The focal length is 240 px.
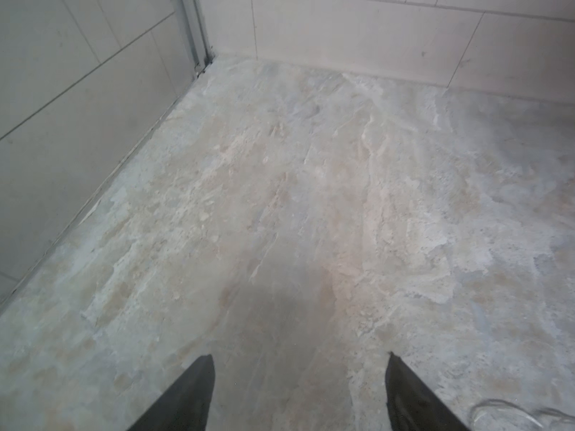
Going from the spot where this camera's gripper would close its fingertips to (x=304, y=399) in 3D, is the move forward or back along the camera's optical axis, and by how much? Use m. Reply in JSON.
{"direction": "forward", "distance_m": 0.047}

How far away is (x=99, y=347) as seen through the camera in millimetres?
159

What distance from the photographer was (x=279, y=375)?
14.7cm

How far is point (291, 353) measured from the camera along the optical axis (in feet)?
0.50

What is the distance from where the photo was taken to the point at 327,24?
0.35 meters

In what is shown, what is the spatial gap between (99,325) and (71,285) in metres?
0.04

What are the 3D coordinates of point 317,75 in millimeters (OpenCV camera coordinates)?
(45, -190, 355)

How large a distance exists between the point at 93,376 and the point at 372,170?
263 mm

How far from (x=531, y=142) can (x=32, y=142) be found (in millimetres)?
498

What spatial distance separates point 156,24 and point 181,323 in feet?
1.07

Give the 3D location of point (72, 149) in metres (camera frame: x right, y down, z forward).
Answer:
(-0.207, -0.059, 0.246)

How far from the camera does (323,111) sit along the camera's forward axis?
305mm

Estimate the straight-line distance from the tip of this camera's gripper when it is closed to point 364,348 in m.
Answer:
0.08

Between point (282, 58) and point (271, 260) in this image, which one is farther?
point (282, 58)

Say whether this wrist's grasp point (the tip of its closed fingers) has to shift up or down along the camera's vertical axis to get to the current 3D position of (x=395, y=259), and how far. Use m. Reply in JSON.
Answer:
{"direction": "up", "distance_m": 0.020}

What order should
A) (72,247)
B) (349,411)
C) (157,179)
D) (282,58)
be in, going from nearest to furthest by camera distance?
(349,411) < (72,247) < (157,179) < (282,58)

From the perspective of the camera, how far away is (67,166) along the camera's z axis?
0.24 metres

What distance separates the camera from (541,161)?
0.25 meters

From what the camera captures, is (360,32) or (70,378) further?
(360,32)

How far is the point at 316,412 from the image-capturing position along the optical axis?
0.14 m

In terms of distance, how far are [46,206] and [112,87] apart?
0.13 metres

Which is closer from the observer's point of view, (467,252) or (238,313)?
(238,313)

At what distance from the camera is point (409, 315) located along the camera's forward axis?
0.16 metres

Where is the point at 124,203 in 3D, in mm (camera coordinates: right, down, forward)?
(-148, -10, 230)

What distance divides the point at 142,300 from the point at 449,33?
462 mm

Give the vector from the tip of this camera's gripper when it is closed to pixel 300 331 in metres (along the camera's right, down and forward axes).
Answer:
(0.004, 0.020, 0.068)

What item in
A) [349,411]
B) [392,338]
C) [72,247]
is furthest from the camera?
[72,247]
